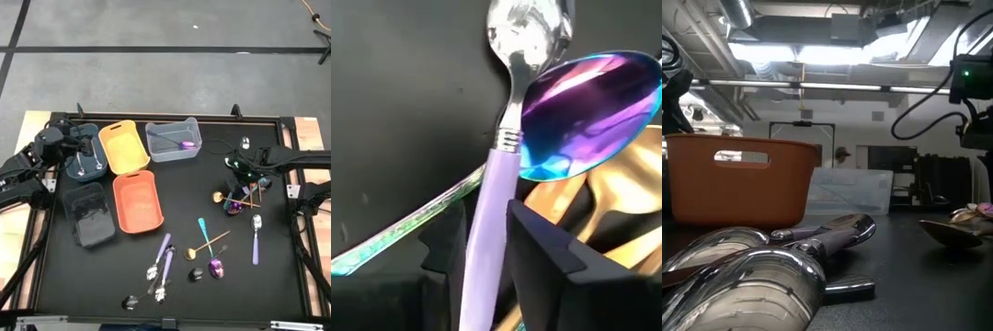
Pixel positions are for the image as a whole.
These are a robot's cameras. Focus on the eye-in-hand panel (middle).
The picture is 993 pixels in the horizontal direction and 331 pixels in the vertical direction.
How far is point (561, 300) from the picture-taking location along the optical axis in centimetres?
6.8

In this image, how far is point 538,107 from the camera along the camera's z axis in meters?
0.12

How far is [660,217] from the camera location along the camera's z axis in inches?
5.75

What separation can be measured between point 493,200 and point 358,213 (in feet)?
0.21

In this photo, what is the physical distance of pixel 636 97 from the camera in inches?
4.58

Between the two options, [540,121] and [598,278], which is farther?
[540,121]

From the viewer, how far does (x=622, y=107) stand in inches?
4.60

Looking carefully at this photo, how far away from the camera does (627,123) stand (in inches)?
4.71

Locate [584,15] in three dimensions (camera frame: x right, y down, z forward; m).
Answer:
(0.038, -0.065, 0.135)

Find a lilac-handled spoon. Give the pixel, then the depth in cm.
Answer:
(505, 138), 12.4 cm

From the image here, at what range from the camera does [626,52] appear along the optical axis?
113 mm

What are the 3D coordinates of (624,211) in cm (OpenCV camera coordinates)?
(5.7, 2.0, 14.3)

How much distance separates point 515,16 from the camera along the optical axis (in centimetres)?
12.7

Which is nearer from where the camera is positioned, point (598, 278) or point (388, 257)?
point (598, 278)

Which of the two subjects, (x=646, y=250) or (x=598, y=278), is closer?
(x=598, y=278)

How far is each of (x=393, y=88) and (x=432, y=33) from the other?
0.03m

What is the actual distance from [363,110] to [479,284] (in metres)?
0.09

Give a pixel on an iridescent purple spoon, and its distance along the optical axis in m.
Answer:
(590, 113), 0.117 m
